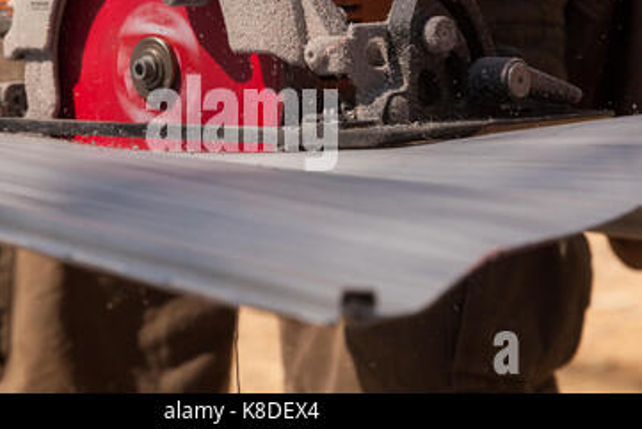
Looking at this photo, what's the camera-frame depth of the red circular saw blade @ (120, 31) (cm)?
Looks like 109.0cm.
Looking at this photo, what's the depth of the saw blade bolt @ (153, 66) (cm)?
Looks like 104.0cm.
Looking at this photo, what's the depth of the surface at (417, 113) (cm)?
Looks like 99.3cm.
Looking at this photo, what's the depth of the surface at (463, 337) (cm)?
Looks like 137.2cm.
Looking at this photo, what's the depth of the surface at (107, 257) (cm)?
Looks like 71.0cm.
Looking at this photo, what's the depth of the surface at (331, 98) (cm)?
Looks like 99.6cm.
